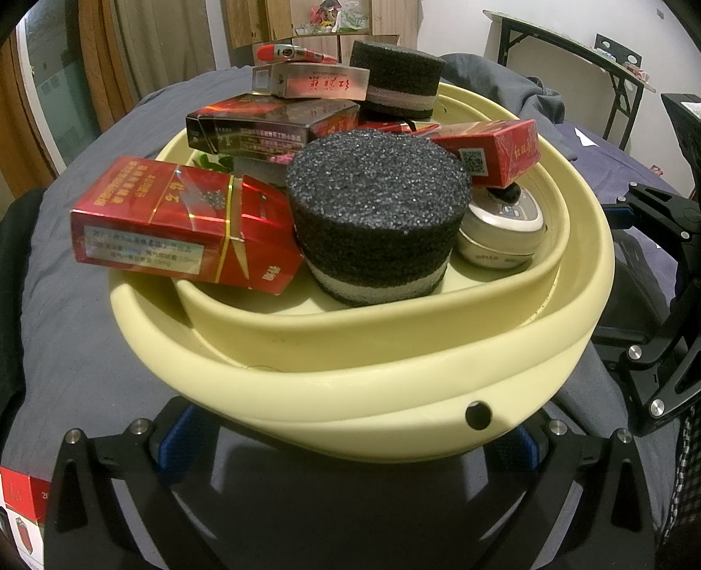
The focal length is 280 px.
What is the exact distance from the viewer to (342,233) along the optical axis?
8.3cm

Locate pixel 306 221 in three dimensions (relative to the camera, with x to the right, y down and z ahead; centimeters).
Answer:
(-1.4, -2.0, 8.8)

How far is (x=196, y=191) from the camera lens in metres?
0.096

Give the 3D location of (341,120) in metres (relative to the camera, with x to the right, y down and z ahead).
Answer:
(-0.005, -0.086, 0.129)

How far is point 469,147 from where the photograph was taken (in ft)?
0.327

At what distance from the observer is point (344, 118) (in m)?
0.132

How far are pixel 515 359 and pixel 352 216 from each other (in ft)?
0.197

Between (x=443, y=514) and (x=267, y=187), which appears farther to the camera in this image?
(x=267, y=187)

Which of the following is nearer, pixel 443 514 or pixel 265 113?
pixel 443 514

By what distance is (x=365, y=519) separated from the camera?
0.074m

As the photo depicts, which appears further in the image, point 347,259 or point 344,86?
point 344,86

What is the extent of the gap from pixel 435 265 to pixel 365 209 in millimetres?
33

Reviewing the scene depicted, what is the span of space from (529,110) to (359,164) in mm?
229

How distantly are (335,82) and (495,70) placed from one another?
220 mm

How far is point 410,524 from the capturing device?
7.2 cm

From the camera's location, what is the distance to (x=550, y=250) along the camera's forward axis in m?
0.115

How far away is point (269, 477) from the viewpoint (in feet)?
0.267

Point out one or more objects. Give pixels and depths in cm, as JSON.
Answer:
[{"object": "red lighter", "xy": [296, 53], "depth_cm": 12.0}, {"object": "red cigarette box", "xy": [177, 217], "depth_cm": 8.2}, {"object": "yellow basin", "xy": [351, 388], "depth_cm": 6.3}, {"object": "black foam puck", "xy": [378, 222], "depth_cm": 8.0}, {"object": "silver box", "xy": [309, 80], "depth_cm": 13.5}, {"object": "silver round tin", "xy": [502, 236], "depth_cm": 10.7}]
